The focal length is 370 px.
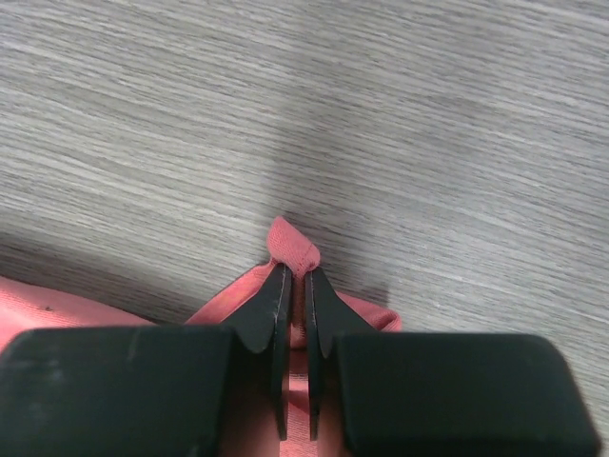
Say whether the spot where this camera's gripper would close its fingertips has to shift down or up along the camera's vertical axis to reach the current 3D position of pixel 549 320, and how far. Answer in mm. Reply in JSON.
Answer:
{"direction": "down", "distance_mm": 19}

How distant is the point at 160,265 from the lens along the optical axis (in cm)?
15.9

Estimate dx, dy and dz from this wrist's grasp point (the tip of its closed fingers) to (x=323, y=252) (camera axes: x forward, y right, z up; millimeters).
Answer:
(1, 10, 8)

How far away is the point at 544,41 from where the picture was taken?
0.12m

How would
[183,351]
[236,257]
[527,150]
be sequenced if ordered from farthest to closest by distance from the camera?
[236,257] → [527,150] → [183,351]

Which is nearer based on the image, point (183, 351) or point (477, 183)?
point (183, 351)

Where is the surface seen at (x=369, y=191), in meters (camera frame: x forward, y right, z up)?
(0.142, 0.024, 0.014)

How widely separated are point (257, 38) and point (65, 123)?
0.276ft

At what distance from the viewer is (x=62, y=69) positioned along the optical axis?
14.1cm

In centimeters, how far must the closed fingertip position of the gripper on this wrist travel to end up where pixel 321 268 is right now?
1.4

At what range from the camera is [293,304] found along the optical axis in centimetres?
13.7

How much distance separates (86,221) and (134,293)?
0.122ft

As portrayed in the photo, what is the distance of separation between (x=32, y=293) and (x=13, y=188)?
0.152 ft

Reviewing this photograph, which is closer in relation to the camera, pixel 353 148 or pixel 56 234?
pixel 353 148

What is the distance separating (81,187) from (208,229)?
2.21 inches

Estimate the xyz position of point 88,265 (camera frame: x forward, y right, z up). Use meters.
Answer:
(0.162, -0.095, -0.016)

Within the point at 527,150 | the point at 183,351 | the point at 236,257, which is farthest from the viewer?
the point at 236,257

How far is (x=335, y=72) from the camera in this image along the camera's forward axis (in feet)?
0.43

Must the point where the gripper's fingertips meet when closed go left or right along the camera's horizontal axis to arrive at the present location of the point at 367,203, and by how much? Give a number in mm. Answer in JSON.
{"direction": "right", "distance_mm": 27}

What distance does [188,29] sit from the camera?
0.13m

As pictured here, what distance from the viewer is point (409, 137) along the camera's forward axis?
0.444ft

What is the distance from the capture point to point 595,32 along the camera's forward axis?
0.398 ft

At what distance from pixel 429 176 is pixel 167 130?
0.10 meters

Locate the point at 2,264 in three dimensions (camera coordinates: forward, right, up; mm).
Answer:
(167, -137, -16)

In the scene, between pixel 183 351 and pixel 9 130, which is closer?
pixel 183 351

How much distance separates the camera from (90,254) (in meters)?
0.16

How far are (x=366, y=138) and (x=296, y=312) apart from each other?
0.07m
